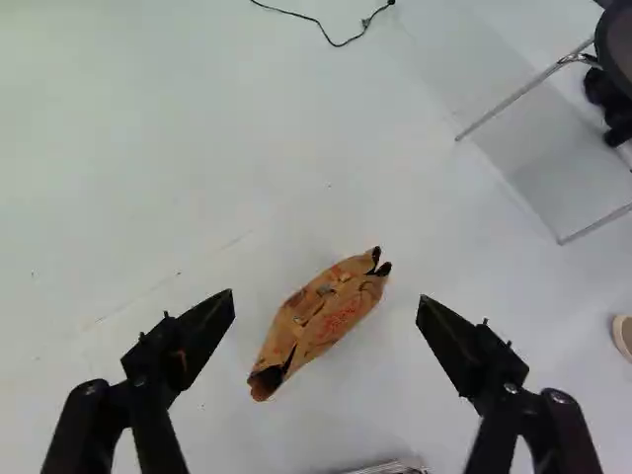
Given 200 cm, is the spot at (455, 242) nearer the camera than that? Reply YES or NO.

YES

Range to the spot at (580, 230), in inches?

32.4 in

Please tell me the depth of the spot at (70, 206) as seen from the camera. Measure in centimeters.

86.5 cm

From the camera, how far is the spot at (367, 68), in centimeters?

100.9 cm

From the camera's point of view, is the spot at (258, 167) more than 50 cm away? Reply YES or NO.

YES

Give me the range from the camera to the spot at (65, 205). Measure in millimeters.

866 mm

